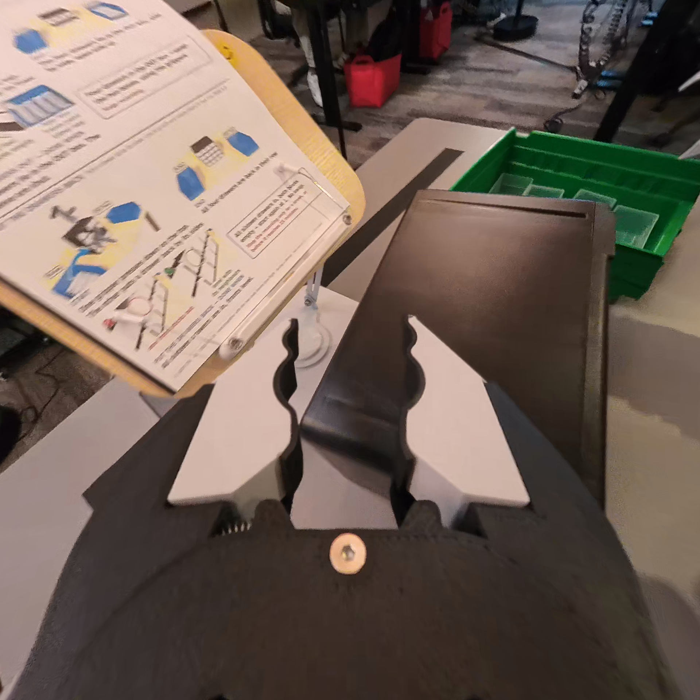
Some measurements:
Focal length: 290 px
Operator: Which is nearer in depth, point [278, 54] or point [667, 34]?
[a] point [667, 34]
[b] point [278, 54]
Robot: a
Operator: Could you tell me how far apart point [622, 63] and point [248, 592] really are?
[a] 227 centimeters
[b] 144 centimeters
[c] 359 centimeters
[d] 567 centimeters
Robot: c
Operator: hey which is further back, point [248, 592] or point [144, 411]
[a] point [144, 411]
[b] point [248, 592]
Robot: a
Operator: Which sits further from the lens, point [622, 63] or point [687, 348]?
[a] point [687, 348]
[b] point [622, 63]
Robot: b
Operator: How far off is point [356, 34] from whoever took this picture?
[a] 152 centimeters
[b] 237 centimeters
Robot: b
